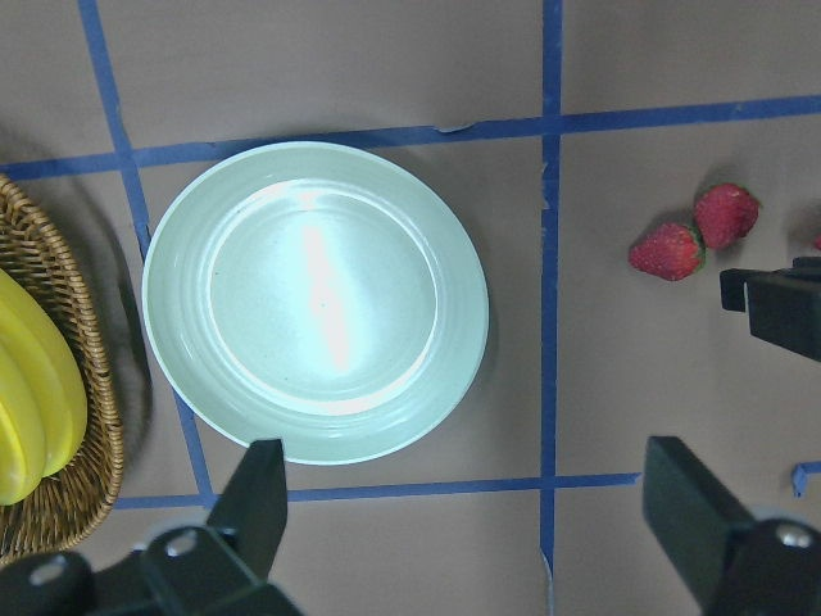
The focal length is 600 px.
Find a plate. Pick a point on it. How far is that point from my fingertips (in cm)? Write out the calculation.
Where the fingertips would meet: at (463, 452), depth ≈ 15.9 cm
Plate: at (314, 291), depth ≈ 35.5 cm
Ahead = object depth - fingertip depth = 35.5 - 15.9 = 19.6 cm
Right of the fingertips ≈ -7.4 cm
Down from the fingertips ≈ -4.7 cm
Total distance = √(ahead² + right² + down²) = √(19.6² + (-7.4)² + (-4.7)²) = 21.5 cm
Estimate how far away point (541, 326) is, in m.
0.369
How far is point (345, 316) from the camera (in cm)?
36.1
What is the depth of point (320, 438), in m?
0.380
